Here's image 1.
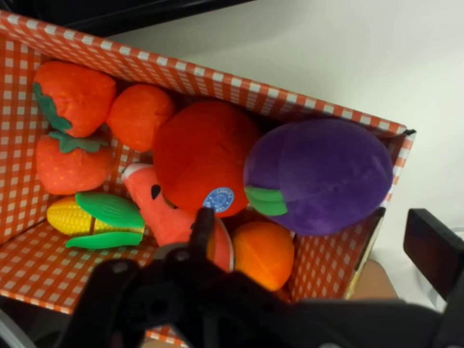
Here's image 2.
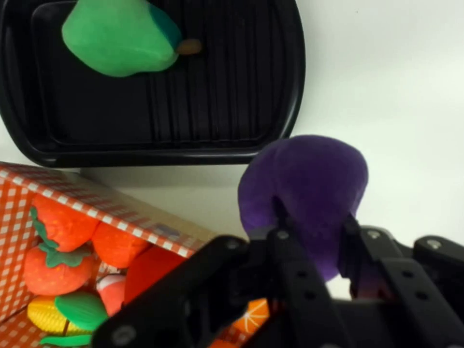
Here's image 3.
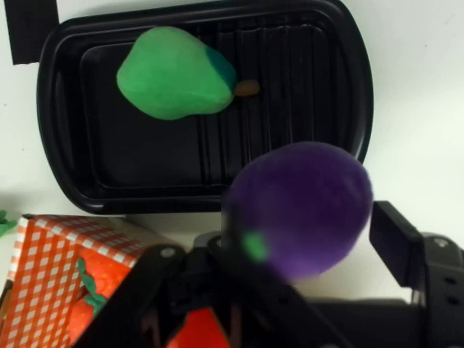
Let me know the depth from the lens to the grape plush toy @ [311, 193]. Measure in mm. Relative to the camera, the grape plush toy @ [311, 193] sits at a depth of 141 millimeters.
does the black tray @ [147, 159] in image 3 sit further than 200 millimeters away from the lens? yep
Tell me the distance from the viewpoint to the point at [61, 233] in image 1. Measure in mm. The point at [61, 233] in image 1 has a depth from the camera of 299 millimeters.
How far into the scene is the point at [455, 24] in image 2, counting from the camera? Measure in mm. The z-distance from the camera to the point at [455, 24] in image 2 is 268 millimeters.
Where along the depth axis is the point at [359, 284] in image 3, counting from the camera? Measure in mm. Along the camera's viewing axis, the point at [359, 284] in image 3 is 292 millimeters out.
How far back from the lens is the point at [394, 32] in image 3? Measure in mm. The range from the camera to the point at [394, 32] in image 3 is 256 millimeters.
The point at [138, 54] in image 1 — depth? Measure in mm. The depth at the point at [138, 54] in image 1 is 197 millimeters.
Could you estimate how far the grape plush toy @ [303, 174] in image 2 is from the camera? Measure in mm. From the lens, the grape plush toy @ [303, 174] in image 2 is about 148 millimeters away.
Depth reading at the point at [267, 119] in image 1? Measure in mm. Relative to the camera, the point at [267, 119] in image 1 sits at a depth of 272 millimeters.
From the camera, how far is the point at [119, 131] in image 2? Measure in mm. Relative to the camera, the point at [119, 131] in image 2 sits at a depth of 318 millimeters.
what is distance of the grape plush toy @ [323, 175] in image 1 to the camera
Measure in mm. The grape plush toy @ [323, 175] in image 1 is at a depth of 177 millimeters.
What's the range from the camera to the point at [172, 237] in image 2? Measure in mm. Seen from the camera, the point at [172, 237] in image 2 lies at a depth of 256 millimeters.
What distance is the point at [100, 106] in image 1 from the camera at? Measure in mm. The distance from the camera to the point at [100, 106] in image 1 is 262 millimeters.
